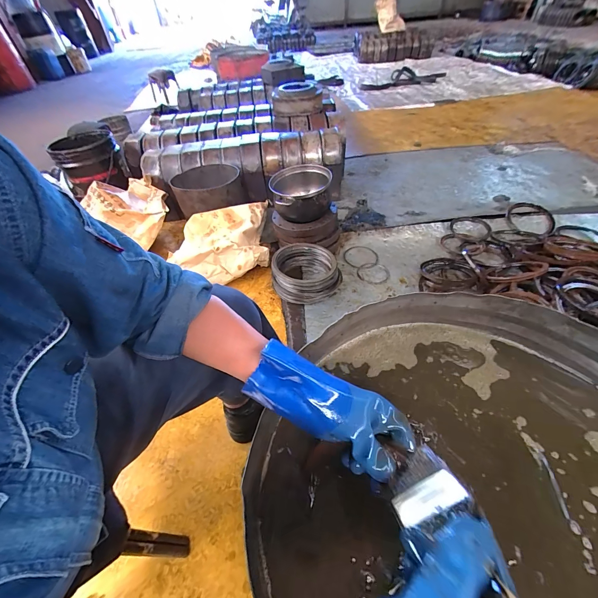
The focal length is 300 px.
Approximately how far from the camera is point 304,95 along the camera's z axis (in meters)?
1.600

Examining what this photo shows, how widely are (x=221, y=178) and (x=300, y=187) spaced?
0.378m

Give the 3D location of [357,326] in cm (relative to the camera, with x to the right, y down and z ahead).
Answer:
(10.4, 4.9, 52.5)

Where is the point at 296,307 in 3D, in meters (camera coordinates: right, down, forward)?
(-0.008, 0.028, 0.947)

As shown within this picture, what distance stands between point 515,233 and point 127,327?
1.383 metres

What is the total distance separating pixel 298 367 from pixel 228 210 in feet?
3.006

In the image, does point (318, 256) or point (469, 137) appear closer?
point (318, 256)

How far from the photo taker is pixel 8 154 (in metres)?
0.205

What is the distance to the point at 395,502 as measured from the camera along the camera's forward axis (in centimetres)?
28.8

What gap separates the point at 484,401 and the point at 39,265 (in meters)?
0.569

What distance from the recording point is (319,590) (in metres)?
0.332

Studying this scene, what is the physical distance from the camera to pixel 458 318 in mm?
545

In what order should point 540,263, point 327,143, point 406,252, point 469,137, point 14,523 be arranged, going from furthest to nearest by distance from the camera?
point 469,137 → point 327,143 → point 406,252 → point 540,263 → point 14,523

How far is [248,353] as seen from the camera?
34.8cm

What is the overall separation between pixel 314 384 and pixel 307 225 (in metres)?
0.768

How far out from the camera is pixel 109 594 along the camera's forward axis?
561 millimetres

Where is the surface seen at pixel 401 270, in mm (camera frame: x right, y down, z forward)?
(368, -102, 1070)

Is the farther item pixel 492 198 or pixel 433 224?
pixel 492 198

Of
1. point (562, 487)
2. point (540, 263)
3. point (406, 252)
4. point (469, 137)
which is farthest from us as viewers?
point (469, 137)

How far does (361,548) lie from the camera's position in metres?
0.357

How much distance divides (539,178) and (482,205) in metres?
0.516

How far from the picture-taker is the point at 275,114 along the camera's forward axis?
1627mm

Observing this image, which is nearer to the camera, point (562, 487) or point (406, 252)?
point (562, 487)
